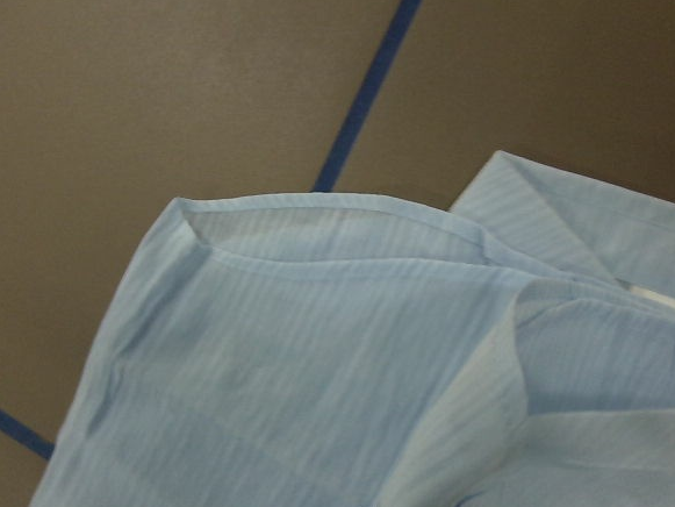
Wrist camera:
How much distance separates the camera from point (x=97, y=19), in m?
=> Approx. 0.321 meters.
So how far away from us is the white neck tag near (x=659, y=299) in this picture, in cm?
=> Approx. 24.7 centimeters.
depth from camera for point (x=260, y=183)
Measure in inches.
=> Approx. 11.4 inches.
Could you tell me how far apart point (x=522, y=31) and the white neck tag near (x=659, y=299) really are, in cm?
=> Approx. 14.6 centimeters.
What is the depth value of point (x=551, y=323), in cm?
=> Approx. 25.0 centimeters.
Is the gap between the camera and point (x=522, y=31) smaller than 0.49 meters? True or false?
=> True.
